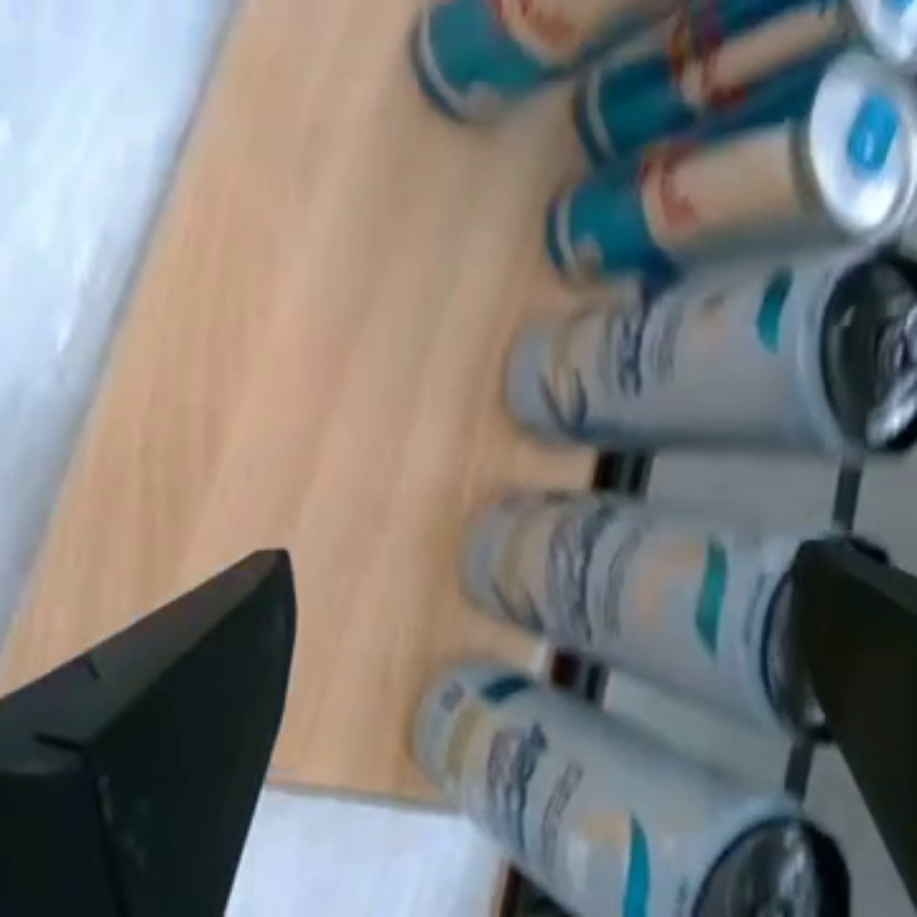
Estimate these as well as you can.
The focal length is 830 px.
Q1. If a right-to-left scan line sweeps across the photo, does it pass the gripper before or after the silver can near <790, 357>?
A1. after

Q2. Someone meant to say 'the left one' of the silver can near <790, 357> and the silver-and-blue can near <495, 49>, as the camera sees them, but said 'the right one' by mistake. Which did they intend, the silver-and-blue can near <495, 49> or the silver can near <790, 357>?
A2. the silver-and-blue can

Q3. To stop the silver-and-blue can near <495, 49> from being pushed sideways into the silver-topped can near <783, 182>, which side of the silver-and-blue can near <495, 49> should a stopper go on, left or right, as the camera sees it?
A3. right

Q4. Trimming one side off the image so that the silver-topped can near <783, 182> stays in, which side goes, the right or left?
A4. left

